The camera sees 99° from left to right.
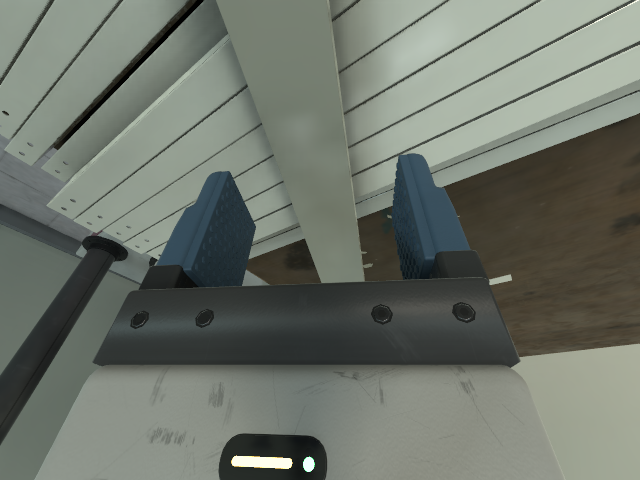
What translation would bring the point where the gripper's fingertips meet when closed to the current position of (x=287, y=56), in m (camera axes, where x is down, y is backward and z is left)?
(-0.055, 0.017, 0.012)

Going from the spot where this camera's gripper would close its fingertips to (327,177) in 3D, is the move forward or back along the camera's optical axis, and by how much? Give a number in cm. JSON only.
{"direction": "forward", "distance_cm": 3.1}

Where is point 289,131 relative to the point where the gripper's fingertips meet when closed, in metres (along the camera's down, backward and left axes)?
(-0.034, -0.009, 0.014)

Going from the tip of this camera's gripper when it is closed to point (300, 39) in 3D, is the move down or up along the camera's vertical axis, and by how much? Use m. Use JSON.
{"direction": "up", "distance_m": 0.058}

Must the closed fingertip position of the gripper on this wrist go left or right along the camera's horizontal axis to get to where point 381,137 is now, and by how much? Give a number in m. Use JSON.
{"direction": "right", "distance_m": 0.038}

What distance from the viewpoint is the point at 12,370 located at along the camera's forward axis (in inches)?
17.29

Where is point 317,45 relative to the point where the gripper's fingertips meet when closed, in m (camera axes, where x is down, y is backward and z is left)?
(-0.057, 0.021, 0.000)

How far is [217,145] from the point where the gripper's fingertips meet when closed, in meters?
0.08

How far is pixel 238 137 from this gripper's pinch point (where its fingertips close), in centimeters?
7.2

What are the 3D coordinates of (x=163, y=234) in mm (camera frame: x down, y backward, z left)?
(-5, -240, 139)

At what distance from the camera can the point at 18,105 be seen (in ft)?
0.64

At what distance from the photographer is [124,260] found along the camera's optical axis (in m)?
0.66

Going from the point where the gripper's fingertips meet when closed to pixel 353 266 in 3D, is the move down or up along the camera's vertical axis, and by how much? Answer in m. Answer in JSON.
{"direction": "down", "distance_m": 0.044}

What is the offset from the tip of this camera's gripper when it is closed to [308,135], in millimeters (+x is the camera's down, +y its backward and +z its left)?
(-33, -10, 5)

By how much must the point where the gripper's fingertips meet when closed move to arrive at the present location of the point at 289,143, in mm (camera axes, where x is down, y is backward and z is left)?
(-30, -14, 15)

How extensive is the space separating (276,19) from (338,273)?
0.602 ft

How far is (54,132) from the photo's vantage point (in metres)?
0.21

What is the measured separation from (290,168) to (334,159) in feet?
0.09

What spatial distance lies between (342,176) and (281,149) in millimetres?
38

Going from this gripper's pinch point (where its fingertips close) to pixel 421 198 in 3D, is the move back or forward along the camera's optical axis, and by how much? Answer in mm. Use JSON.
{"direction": "back", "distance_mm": 37}
